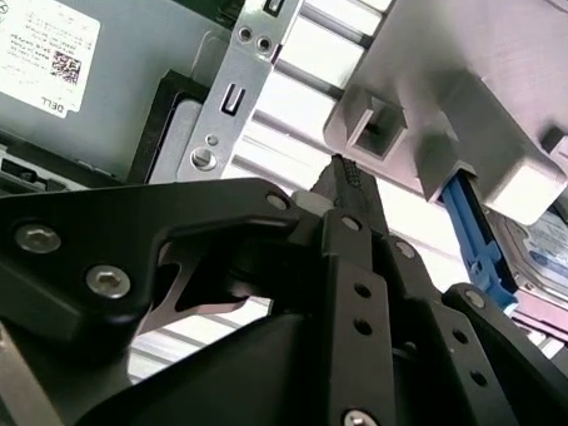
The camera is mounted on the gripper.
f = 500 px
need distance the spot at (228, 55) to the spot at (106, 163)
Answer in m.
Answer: around 0.074 m
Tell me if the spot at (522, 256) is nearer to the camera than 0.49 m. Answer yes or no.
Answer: yes
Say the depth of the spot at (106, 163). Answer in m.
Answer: around 0.207 m
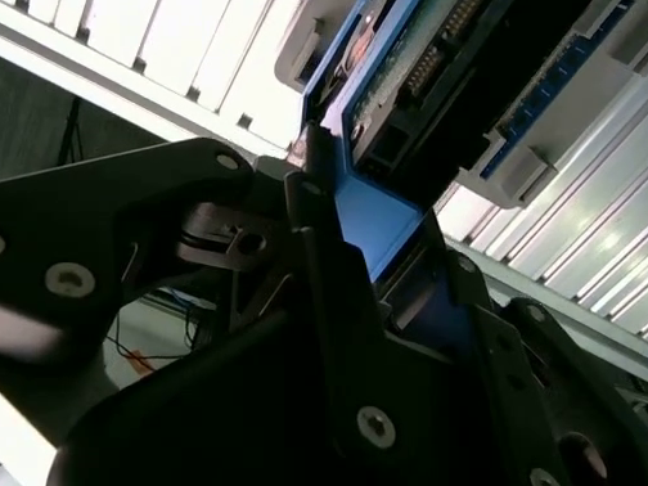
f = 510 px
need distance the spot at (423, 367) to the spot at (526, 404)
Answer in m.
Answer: around 0.017 m
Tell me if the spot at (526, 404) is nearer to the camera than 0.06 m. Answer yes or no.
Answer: no
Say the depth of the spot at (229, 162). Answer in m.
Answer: around 0.107 m
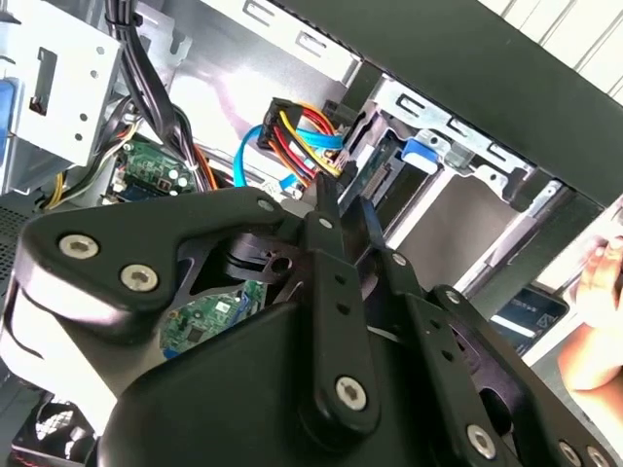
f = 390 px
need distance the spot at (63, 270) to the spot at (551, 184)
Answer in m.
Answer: around 0.191 m
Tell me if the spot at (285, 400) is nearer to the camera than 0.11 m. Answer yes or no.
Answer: yes
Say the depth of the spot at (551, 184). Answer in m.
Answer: around 0.176 m
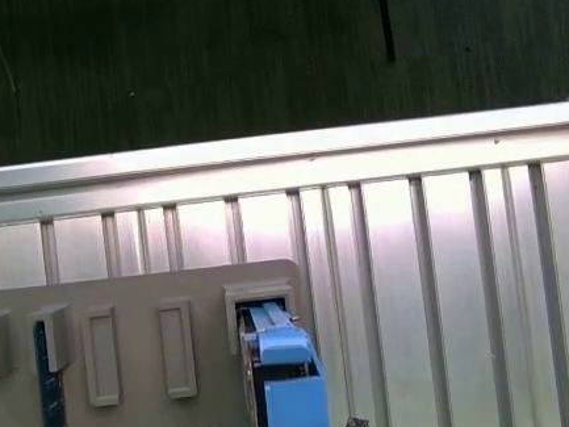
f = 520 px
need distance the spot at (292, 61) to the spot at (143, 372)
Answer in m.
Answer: around 0.914 m
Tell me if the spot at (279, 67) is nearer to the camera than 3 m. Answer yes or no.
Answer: yes
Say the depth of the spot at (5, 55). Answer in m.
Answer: around 1.066 m
